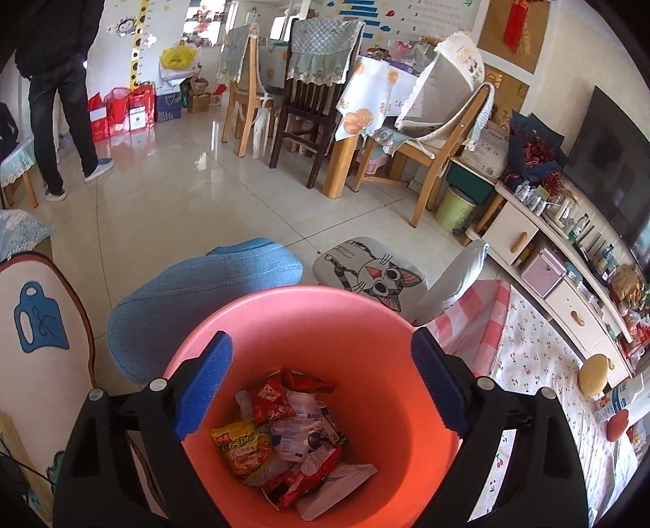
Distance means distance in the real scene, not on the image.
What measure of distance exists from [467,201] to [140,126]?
2.867m

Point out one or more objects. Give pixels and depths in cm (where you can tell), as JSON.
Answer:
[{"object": "blue cushioned stool", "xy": [195, 300], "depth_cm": 22.2}, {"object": "cat-print stool", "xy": [366, 272], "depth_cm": 58.6}, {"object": "person", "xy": [66, 100]}, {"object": "pink bin", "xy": [366, 325], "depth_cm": 20.9}, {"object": "red packet", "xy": [270, 400], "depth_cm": 25.0}]

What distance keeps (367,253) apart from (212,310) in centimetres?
47.1

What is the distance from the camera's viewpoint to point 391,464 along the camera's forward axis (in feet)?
0.572

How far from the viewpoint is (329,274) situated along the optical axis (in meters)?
0.554

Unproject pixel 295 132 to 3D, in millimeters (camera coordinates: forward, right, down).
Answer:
(1417, -165, -842)

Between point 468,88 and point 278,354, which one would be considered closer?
point 278,354

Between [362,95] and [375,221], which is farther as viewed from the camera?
[375,221]

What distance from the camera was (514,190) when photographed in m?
0.982

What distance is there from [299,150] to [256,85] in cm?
60.8

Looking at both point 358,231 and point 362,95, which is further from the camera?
point 358,231

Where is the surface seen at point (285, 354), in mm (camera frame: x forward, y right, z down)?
(248, -37, 94)

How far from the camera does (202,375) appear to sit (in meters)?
0.076

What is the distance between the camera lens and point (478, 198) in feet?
3.947

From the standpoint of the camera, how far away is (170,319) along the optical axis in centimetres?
20.4

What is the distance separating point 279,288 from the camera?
0.190 meters

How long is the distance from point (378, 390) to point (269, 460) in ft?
0.531

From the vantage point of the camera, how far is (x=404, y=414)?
0.638 ft
